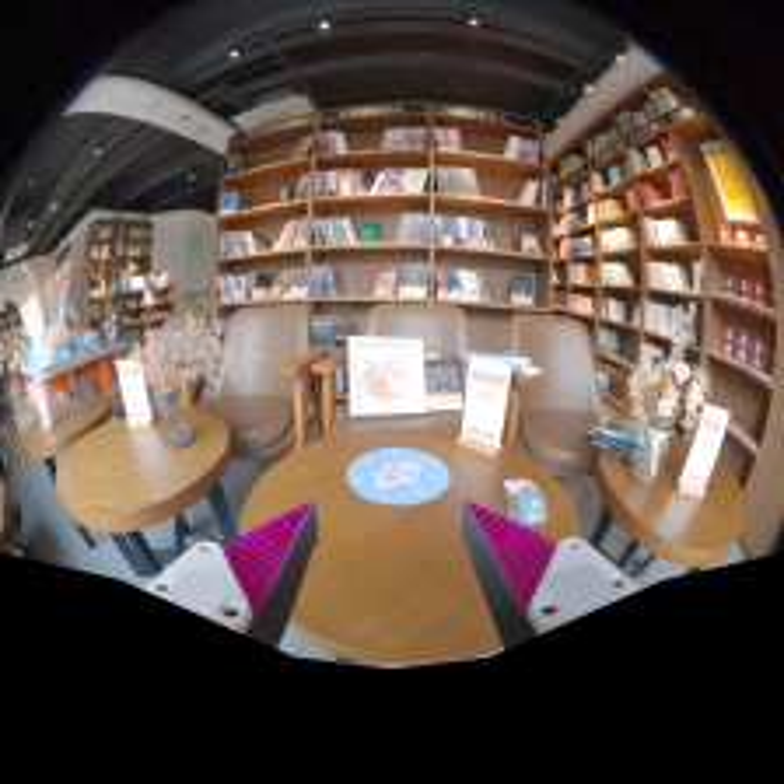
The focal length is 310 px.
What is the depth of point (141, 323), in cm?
393.6
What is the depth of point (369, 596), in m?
0.318
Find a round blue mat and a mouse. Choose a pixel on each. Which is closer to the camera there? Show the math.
Round blue mat: pixel (400, 477), depth ≈ 57.9 cm
Mouse: pixel (523, 502), depth ≈ 45.0 cm
Comparison: 45.0 < 57.9
Closer: mouse
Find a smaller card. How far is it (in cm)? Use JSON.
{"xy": [488, 414], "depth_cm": 66.7}
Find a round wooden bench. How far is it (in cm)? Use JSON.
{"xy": [393, 579], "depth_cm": 34.8}
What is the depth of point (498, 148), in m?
1.747
